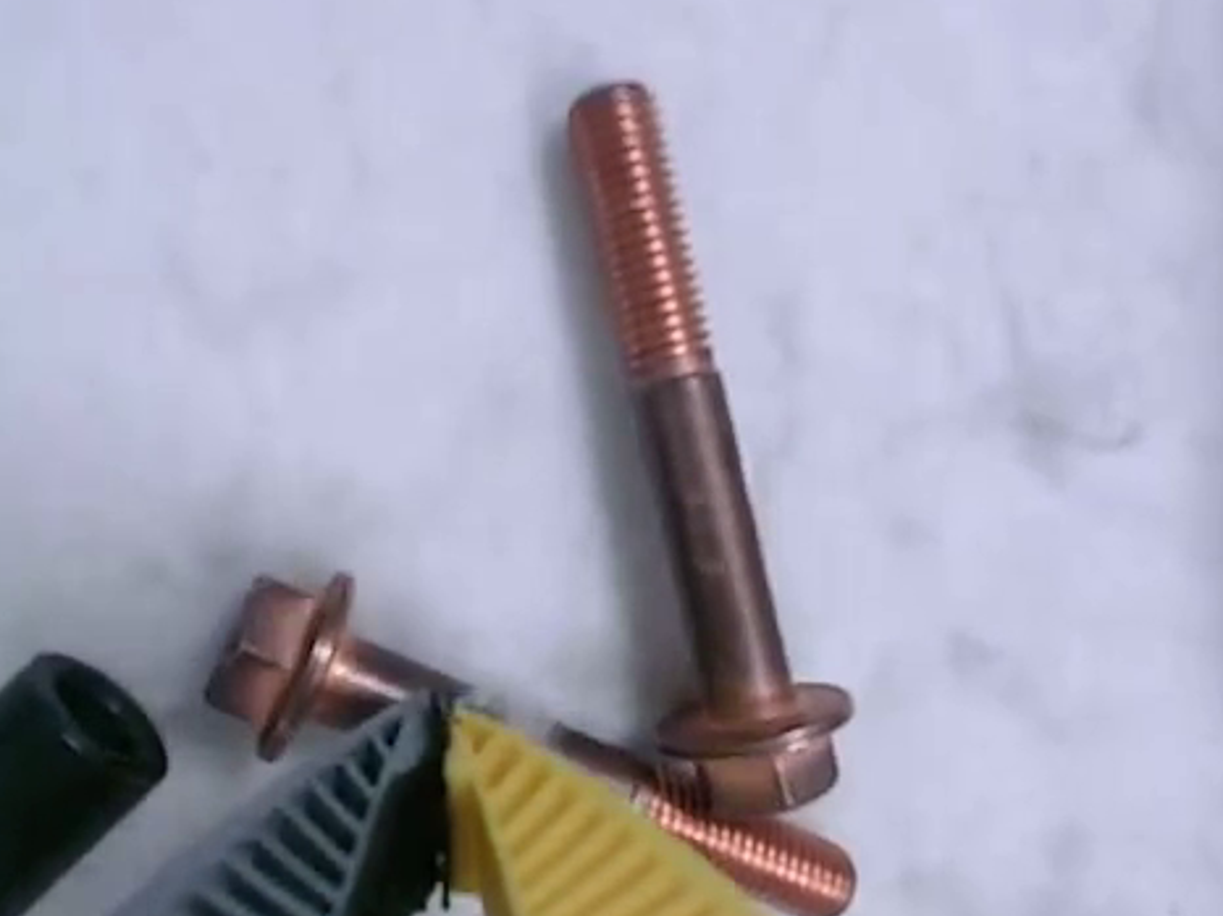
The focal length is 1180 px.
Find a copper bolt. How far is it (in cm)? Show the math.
Position in the image: (754, 728)
Edge pixels: (593, 230), (783, 809)
Apparent size = √((783 - 593)² + (809 - 230)²) = 609 px
True size ≈ 6.3 cm
Distance from the camera = focal length × true size / apparent size = 1180 × 6.3 / 609 = 12.2 cm
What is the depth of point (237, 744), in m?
0.128
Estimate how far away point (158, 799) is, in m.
0.128
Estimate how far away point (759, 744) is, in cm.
12.0
